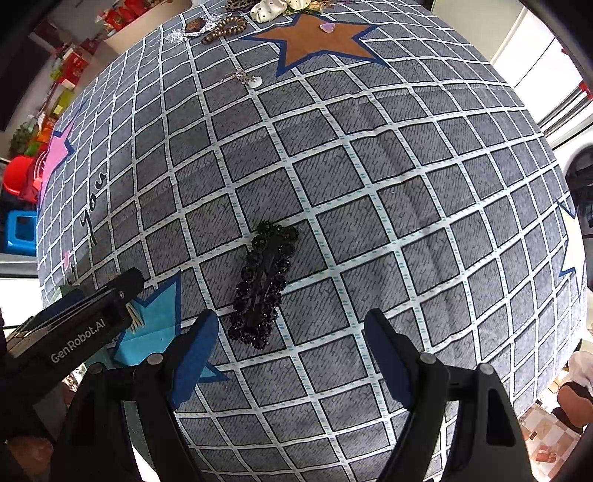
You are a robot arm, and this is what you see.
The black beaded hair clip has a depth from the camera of 13.7 centimeters.
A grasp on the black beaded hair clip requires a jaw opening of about 2.6 centimeters.
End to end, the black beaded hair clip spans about 7.8 centimeters.
